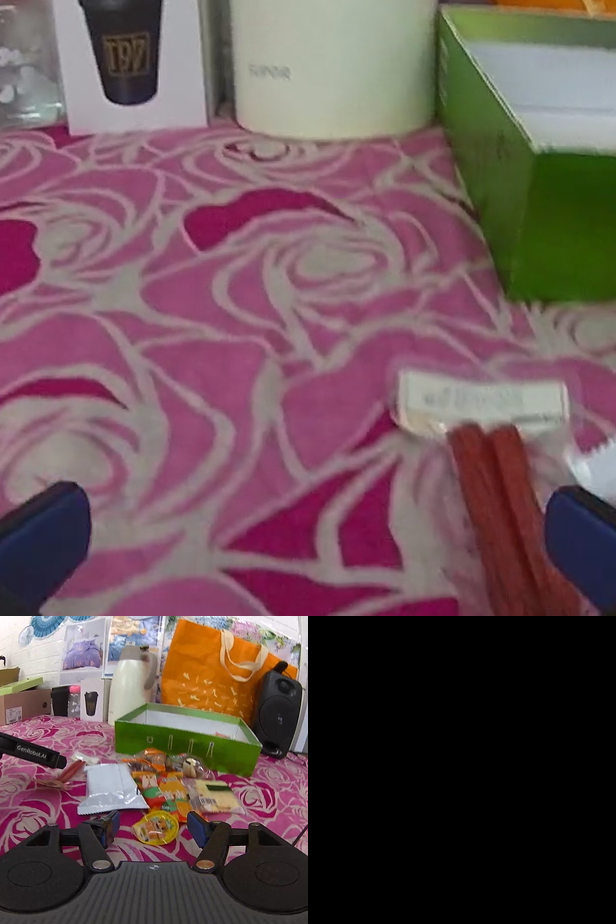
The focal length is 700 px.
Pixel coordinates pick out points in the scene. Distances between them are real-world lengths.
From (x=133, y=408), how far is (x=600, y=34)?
1.188ft

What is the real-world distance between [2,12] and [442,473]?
1.393 feet

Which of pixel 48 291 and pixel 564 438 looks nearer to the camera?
pixel 564 438

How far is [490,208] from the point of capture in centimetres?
29.2

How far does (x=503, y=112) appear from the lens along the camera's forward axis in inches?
10.26

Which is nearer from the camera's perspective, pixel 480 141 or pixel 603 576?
pixel 603 576

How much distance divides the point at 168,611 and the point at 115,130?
1.152ft

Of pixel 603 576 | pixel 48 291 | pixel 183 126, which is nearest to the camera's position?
pixel 603 576

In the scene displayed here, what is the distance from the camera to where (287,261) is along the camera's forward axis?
0.921ft

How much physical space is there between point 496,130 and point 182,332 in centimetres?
14.7

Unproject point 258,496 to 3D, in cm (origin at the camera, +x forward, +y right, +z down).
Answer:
(18.3, -1.3, 5.0)

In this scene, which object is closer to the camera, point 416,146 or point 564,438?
point 564,438

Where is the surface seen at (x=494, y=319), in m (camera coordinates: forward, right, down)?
(0.251, 0.068, 0.004)

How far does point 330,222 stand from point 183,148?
124 mm

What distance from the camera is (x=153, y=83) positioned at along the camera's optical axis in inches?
16.48

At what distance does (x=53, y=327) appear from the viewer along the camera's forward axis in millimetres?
245

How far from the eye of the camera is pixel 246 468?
0.19 metres

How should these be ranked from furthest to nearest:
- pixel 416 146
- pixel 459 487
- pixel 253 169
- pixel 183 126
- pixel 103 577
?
1. pixel 183 126
2. pixel 416 146
3. pixel 253 169
4. pixel 459 487
5. pixel 103 577

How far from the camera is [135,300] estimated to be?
0.26 m

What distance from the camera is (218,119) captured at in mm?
447

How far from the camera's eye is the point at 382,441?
7.84 inches

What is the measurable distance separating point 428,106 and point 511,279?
7.40 inches

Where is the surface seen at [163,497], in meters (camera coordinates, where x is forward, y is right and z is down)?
(0.182, -0.039, 0.051)
